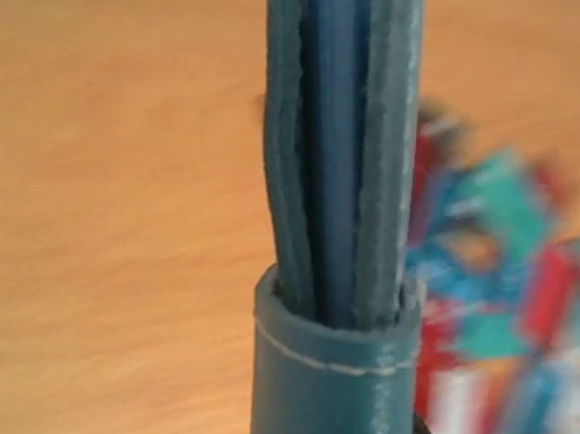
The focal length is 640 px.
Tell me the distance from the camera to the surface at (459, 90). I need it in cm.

It's roughly 48.4 cm from the lens.

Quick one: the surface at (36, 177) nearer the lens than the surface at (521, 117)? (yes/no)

yes

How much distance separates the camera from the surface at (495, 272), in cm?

About 48.0 cm from the camera.

